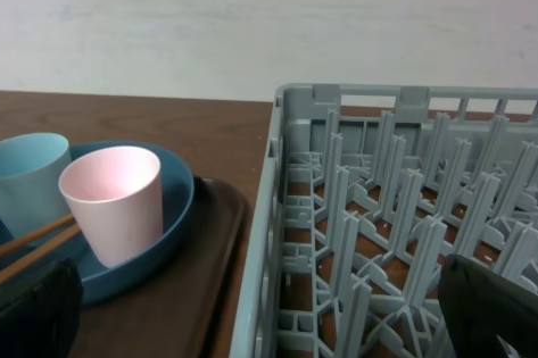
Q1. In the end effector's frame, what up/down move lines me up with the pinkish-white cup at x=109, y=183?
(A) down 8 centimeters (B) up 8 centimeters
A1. (A)

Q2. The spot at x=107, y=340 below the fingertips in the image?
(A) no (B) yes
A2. (B)

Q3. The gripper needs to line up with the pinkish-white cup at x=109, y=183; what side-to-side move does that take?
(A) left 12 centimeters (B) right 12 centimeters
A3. (A)

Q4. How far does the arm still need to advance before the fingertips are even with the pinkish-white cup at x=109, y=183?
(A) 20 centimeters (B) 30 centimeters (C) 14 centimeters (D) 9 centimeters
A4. (A)

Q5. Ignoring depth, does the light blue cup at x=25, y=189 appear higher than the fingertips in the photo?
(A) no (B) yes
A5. (B)

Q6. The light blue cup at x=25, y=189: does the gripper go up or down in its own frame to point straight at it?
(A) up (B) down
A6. (B)

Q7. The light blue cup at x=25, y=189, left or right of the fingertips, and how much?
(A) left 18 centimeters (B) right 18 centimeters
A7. (A)

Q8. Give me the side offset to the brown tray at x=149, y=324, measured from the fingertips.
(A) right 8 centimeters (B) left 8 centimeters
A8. (B)

